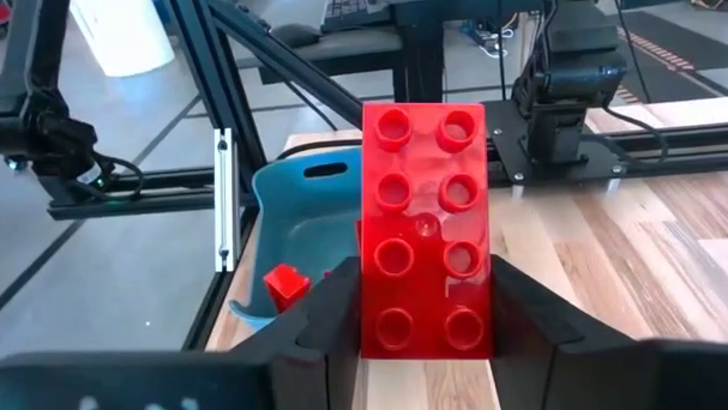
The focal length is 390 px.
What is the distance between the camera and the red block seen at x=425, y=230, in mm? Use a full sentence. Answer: The estimated depth of the red block seen at x=425, y=230 from the camera is 96 millimeters.
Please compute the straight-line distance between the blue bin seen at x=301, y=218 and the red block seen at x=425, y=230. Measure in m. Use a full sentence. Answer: The distance of the blue bin seen at x=301, y=218 from the red block seen at x=425, y=230 is about 0.350 meters.
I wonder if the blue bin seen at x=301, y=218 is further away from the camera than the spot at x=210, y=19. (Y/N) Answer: Y
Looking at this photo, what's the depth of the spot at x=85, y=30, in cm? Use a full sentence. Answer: The spot at x=85, y=30 sits 353.8 centimeters from the camera.
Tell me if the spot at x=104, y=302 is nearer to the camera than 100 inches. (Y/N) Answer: Y
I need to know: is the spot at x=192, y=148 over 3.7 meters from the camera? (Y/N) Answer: N
